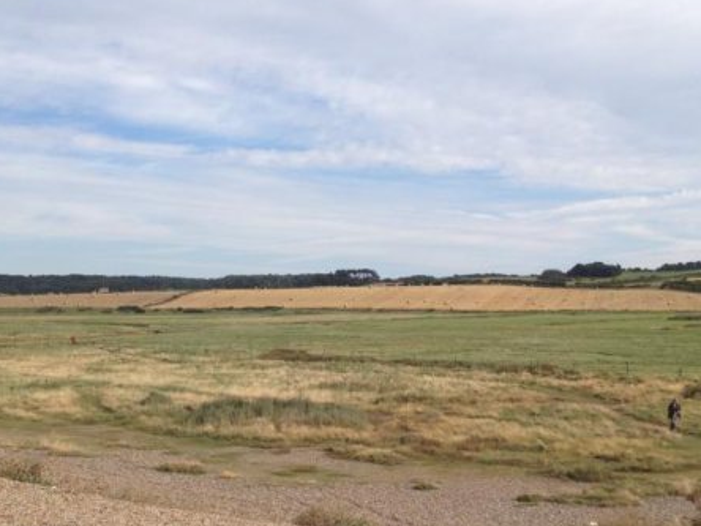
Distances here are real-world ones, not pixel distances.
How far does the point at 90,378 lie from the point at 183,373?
592 cm

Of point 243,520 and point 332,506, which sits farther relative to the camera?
point 332,506

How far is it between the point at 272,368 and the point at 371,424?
23.4 metres

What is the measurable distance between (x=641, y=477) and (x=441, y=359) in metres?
39.8

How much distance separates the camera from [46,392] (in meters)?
45.1

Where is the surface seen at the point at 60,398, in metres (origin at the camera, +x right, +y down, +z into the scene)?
(-13.56, 6.37, 43.14)

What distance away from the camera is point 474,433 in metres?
33.9

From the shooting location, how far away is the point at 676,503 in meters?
23.2

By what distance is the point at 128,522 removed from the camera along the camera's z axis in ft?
43.4

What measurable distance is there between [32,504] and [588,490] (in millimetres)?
16074

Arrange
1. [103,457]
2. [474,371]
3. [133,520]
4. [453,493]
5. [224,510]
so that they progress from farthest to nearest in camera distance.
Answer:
[474,371]
[103,457]
[453,493]
[224,510]
[133,520]

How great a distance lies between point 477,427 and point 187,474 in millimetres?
13180

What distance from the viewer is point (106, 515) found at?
13.4 metres

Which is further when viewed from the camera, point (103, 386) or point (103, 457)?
point (103, 386)

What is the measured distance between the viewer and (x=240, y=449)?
32.0 m

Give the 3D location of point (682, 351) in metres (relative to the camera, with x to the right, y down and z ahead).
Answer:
(25.01, 6.71, 70.38)

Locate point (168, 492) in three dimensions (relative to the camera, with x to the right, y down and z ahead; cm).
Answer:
(-429, 539, 2160)

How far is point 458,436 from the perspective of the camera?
33.4 metres

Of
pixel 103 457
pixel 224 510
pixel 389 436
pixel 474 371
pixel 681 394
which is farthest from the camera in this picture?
pixel 474 371

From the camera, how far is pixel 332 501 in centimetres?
2246

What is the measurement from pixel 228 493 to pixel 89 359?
4665 centimetres

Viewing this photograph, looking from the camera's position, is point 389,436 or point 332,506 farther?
point 389,436

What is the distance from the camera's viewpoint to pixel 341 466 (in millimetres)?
28847
